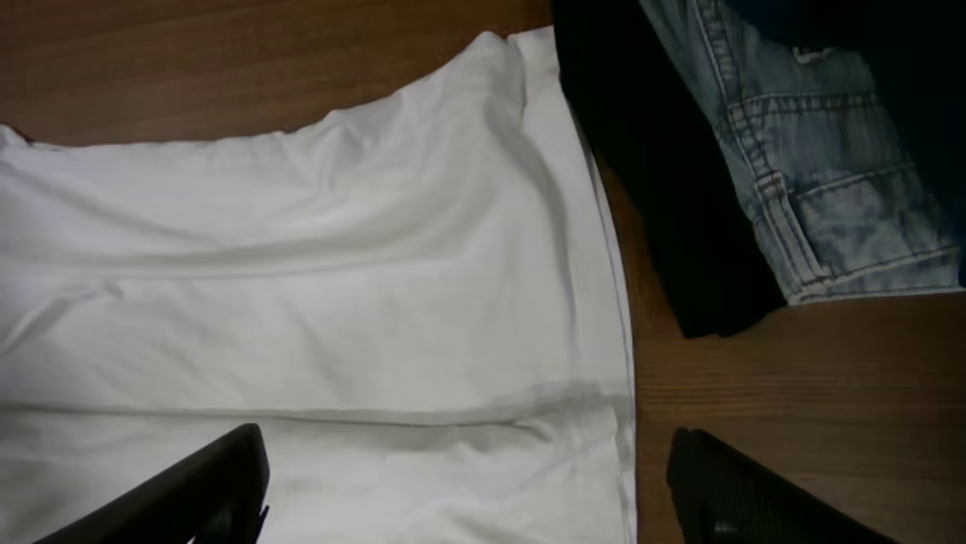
Q1. How do I reposition the tool tip sideways and up or down so it's aimed at the dark cloth near (x=642, y=121)? A rough figure will do.
A1. 9 cm to the right, 4 cm up

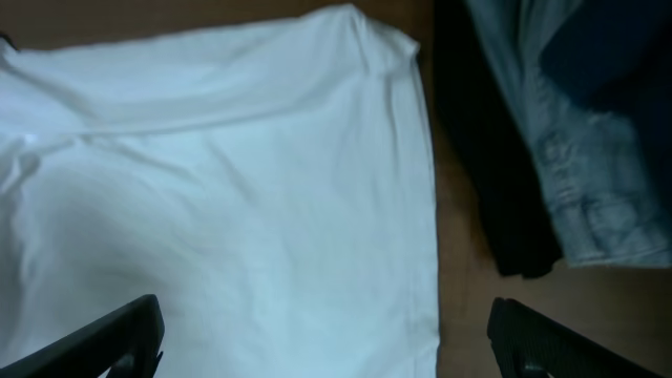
Q2. How do I reposition the tool tip sideways and up or down so it's aimed at the dark cloth near (x=473, y=110)? A rough figure will do.
A2. 12 cm to the right, 1 cm up

